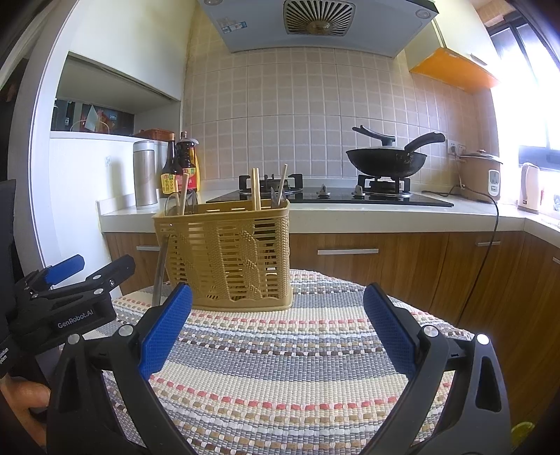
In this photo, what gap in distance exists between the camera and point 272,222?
25.2 centimetres

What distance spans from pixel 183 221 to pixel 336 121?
0.921 m

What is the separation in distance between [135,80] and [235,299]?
2.885 ft

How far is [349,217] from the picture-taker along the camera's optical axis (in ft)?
1.420

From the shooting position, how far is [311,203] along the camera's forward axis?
0.514 meters

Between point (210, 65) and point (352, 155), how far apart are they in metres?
0.888

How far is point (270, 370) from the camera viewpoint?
18.8 centimetres

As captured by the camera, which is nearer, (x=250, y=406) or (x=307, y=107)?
(x=250, y=406)

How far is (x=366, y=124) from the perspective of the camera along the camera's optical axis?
90.7cm

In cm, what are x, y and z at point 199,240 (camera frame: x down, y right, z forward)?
(1.6, -10.0, 25.8)

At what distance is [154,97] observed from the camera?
30.29 inches

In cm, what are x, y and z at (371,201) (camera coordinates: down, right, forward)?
(-6.7, 23.3, 51.0)

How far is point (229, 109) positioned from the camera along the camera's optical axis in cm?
93.1

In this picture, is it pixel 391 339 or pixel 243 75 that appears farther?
pixel 243 75

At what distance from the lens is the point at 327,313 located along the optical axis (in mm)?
276

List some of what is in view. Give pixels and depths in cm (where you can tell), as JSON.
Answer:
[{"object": "wok", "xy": [387, 161], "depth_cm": 60.3}, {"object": "basket", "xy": [228, 256], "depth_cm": 26.3}, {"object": "rice cooker", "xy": [481, 173]}, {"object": "grey handle", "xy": [160, 270], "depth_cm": 23.8}, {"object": "mat", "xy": [280, 368], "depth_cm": 19.2}]

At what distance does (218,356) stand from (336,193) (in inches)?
23.04

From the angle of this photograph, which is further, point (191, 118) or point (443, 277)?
point (191, 118)
